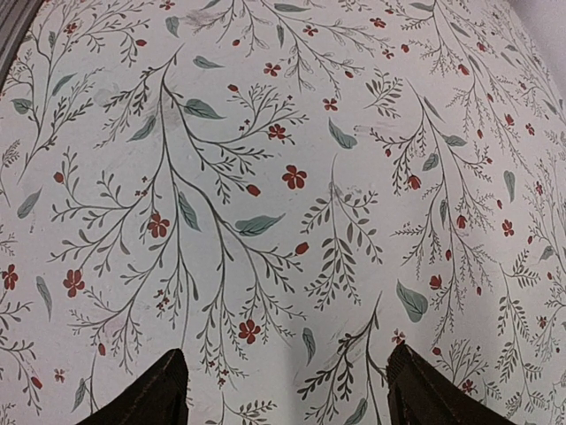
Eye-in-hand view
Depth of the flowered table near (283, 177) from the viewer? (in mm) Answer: Around 202 millimeters.
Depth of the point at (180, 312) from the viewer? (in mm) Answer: Around 173 millimeters.
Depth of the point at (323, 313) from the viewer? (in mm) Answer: Around 184 millimeters.
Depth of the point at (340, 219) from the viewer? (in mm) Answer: Around 201 millimeters.
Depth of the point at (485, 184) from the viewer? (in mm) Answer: Around 228 millimeters.
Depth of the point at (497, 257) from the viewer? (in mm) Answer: Around 213 millimeters.
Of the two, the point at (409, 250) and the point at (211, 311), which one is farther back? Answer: The point at (409, 250).
